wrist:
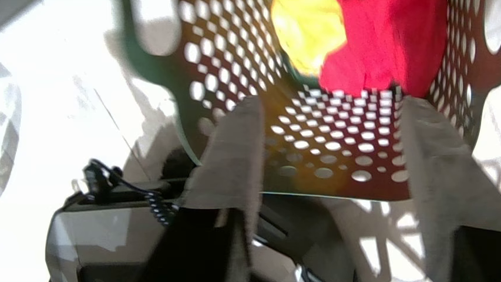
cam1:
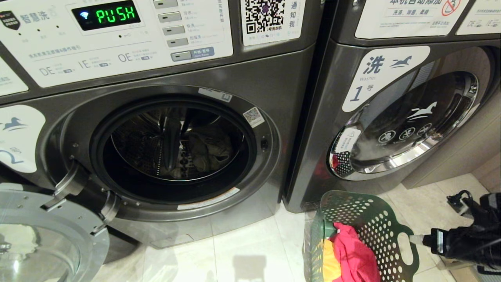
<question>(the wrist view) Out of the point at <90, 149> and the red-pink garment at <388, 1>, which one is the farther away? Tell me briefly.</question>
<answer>Farther: the point at <90, 149></answer>
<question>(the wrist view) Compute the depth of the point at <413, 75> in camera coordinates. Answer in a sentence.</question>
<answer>It's 17.3 inches away.</answer>
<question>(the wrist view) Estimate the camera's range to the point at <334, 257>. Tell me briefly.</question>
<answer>About 24.5 inches.</answer>
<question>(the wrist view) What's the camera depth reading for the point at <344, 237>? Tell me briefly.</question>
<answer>28.0 inches from the camera.</answer>
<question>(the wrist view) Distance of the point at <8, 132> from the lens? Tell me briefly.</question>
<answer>Roughly 35.9 inches.</answer>
